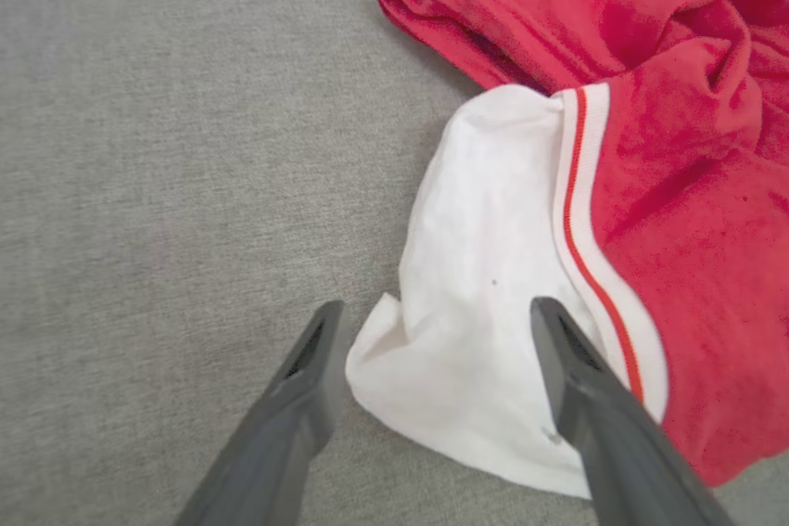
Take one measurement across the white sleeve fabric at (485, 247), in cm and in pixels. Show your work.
Actual size ≈ 12.1 cm
Edges: (464, 464), (502, 86)
Apparent size = √((502 − 464)² + (464 − 86)²) = 380 px
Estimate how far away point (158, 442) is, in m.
0.123
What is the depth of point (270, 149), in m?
0.165
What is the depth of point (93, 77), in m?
0.165
